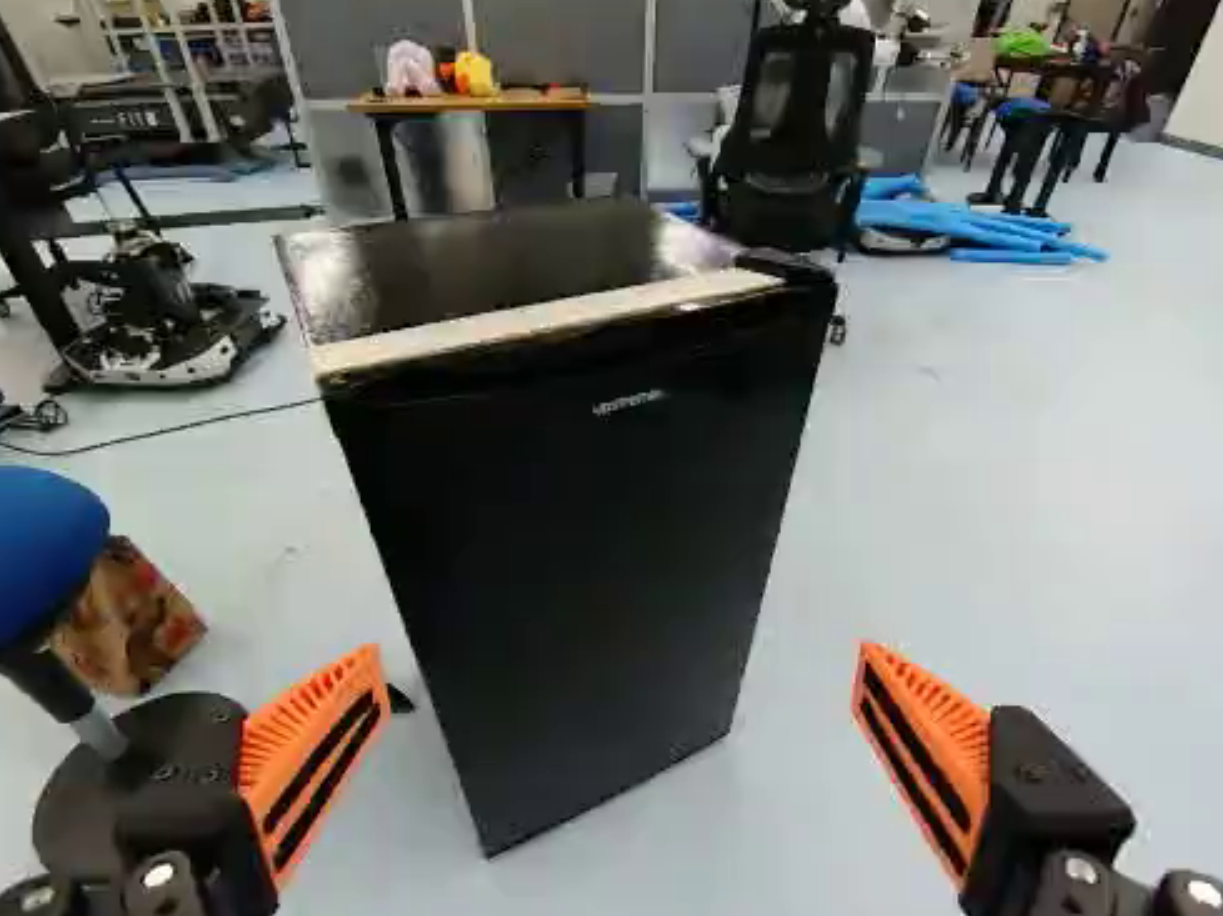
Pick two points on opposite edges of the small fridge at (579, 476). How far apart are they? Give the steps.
Physical size ≈ 44.4 cm
Edges: (376, 549), (812, 393)
Size in the image = √((812 − 376)² + (549 − 393)²) = 463 px
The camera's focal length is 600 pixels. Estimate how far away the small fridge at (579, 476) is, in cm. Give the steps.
Depth = focal length × physical size / size in the image = 600 × 44.4 / 463 = 57.5 cm
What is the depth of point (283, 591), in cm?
133.3
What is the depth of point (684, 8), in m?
2.648
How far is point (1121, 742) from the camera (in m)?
1.049
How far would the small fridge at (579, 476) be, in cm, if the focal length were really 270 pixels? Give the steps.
Depth = focal length × physical size / size in the image = 270 × 44.4 / 463 = 25.9 cm
